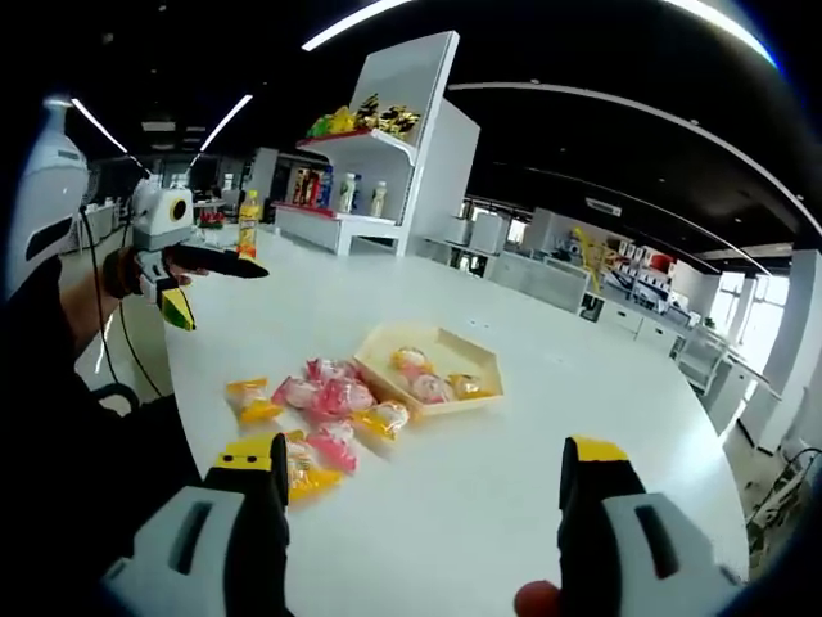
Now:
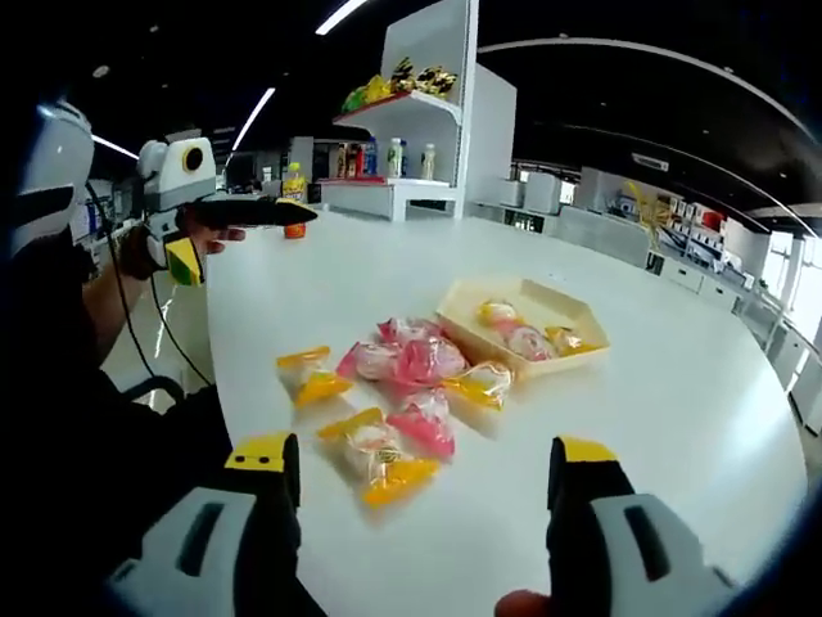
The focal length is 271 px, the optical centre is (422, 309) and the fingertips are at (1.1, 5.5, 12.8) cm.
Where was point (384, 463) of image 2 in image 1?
[302, 470]
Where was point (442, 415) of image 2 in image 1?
[347, 440]
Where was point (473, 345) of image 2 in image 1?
[381, 386]
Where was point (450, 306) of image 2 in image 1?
[368, 350]
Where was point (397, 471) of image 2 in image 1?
[311, 476]
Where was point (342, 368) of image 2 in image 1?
[276, 397]
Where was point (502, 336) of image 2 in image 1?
[408, 380]
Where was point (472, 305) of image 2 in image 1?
[389, 350]
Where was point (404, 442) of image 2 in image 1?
[317, 457]
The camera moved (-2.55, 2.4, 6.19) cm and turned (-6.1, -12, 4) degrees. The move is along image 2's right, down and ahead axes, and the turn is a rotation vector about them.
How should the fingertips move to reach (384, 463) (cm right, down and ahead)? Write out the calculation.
Match in image 1: (302, 470)
Lens distortion: too large to triangulate
Depth by eye ≈ 13.8 cm
Right of the camera ≈ -2.2 cm
Down from the camera ≈ 8.9 cm
Offset = (right, down, depth) - fingertips = (-2.2, 8.9, 13.8) - (1.1, 5.5, 12.8) = (-3.3, 3.4, 1.0) cm
Between the fingers? no
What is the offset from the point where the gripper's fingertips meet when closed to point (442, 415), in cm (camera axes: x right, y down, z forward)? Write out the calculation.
Match in image 1: (347, 440)
Lens distortion: too large to triangulate
Depth by eye ≈ 17.4 cm
Right of the camera ≈ 1.4 cm
Down from the camera ≈ 7.2 cm
Offset = (right, down, depth) - fingertips = (1.4, 7.2, 17.4) - (1.1, 5.5, 12.8) = (0.3, 1.7, 4.6) cm
Between the fingers? no
